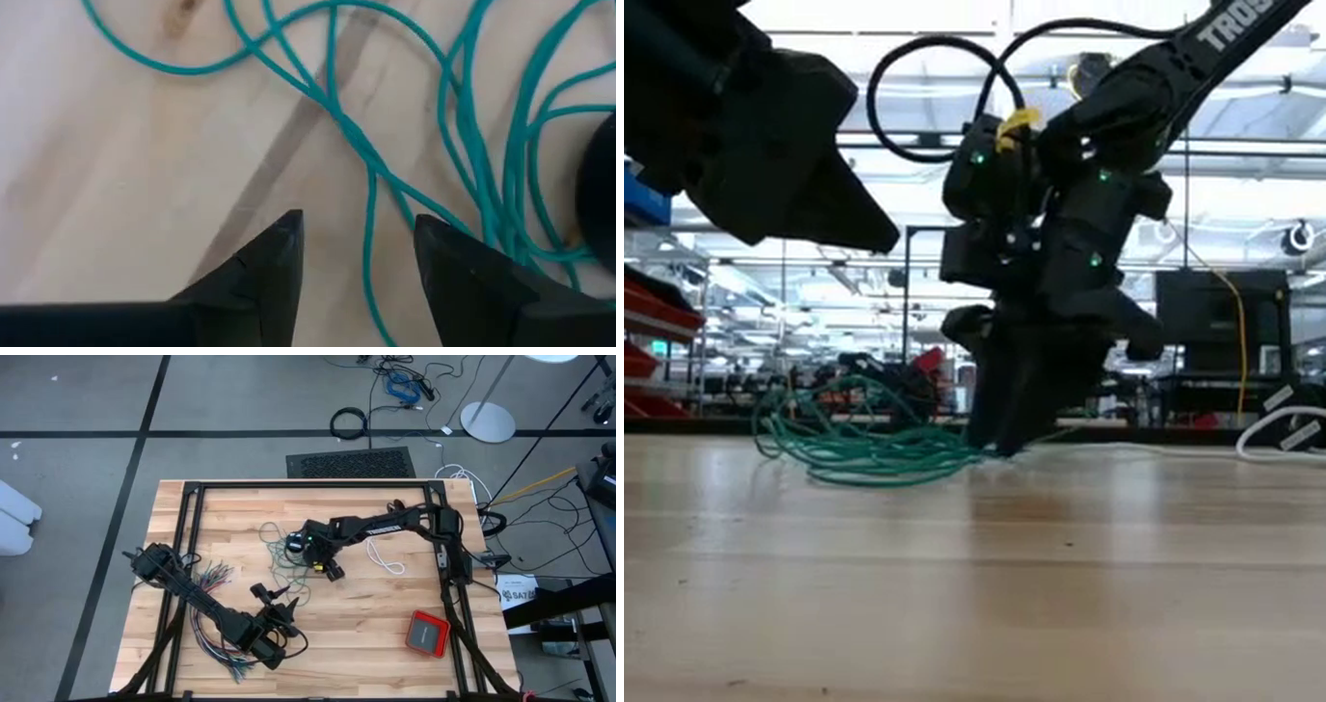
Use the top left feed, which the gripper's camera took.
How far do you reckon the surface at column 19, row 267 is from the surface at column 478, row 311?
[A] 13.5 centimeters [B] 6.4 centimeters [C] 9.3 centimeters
[A] 13.5 centimeters
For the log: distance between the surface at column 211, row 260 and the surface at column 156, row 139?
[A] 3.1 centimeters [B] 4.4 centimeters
[B] 4.4 centimeters
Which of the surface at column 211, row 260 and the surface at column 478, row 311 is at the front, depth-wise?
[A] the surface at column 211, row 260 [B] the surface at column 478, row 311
[B] the surface at column 478, row 311
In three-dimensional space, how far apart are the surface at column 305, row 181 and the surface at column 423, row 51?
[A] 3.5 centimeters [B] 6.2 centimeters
[B] 6.2 centimeters
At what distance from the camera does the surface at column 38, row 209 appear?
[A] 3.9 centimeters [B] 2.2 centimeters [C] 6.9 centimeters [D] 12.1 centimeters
[D] 12.1 centimeters
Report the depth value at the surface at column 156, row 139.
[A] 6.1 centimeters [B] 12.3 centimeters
[B] 12.3 centimeters
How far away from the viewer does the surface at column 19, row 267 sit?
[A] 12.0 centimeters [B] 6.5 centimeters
[A] 12.0 centimeters
